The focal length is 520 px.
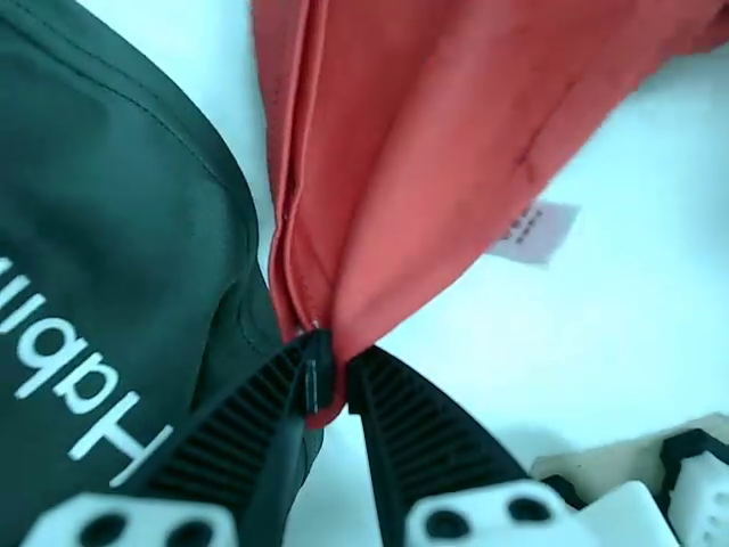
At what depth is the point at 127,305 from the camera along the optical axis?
0.14m

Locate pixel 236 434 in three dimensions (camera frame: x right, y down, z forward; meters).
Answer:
(-0.021, 0.030, 0.093)

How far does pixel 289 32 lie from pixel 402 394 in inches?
3.75

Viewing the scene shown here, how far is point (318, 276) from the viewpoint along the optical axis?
144 millimetres

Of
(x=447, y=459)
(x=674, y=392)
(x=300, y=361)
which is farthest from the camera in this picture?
(x=674, y=392)

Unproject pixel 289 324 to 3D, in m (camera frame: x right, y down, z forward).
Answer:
(-0.018, 0.016, 0.146)

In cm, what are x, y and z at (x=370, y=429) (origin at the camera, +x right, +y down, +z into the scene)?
(0.3, 3.1, 9.9)

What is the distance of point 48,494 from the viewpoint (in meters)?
0.12

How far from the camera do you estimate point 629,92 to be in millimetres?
145

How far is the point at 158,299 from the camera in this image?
0.14 meters

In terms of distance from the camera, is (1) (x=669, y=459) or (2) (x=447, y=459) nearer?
(2) (x=447, y=459)

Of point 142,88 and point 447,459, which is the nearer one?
point 447,459

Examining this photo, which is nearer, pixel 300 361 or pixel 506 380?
pixel 300 361

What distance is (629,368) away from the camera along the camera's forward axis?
0.581 ft

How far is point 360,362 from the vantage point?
0.12m

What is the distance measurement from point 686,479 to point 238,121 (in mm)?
195

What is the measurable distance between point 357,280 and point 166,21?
96mm

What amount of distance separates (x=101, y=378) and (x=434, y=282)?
0.09 m

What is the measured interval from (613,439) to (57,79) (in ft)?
0.69

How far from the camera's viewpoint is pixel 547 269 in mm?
168

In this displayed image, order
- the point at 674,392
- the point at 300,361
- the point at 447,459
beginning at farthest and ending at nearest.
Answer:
the point at 674,392
the point at 300,361
the point at 447,459

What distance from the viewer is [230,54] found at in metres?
0.15

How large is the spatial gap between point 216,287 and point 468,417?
78 millimetres
